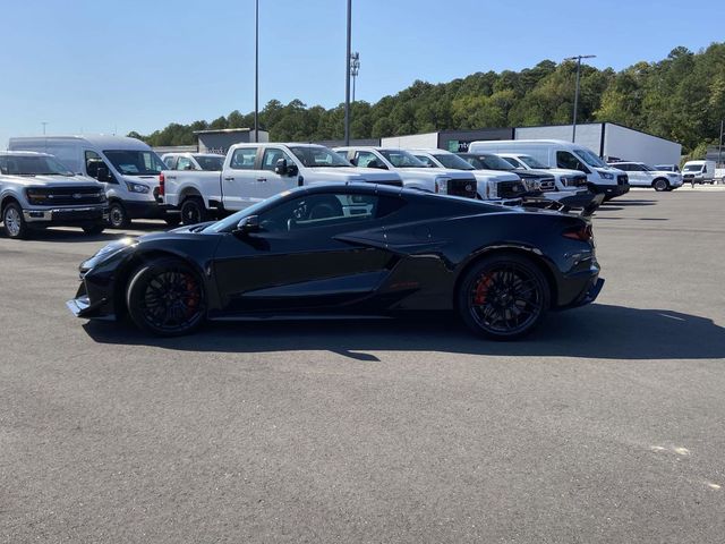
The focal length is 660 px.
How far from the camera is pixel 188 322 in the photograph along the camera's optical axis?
6016 millimetres

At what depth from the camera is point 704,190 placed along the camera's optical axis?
42.7 m

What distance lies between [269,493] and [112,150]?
15674mm

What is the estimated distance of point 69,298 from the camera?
25.5ft

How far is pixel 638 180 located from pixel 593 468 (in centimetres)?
4250

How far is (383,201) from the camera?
238 inches

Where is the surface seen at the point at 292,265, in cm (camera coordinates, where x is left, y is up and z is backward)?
(62, 6, -591)

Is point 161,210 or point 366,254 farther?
point 161,210

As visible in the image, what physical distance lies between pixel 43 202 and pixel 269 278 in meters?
10.1

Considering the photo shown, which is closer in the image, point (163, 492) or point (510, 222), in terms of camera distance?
point (163, 492)

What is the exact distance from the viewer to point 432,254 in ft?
19.0

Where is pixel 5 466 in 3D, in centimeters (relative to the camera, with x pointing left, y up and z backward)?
(189, -103, -349)

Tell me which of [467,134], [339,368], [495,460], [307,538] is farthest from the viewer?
[467,134]

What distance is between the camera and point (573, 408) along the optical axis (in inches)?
167

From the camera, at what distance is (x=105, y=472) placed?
343cm

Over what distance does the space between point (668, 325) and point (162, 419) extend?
4.83 meters

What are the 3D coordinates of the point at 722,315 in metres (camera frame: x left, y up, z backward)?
(-3.73, -0.45, -6.86)

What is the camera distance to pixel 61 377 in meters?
4.92

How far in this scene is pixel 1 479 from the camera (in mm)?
3346

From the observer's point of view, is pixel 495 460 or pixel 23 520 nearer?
pixel 23 520

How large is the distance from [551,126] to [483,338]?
5078 cm

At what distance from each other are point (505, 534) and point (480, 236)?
3.30 meters

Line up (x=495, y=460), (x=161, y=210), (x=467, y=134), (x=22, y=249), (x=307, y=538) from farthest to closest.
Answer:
(x=467, y=134)
(x=161, y=210)
(x=22, y=249)
(x=495, y=460)
(x=307, y=538)
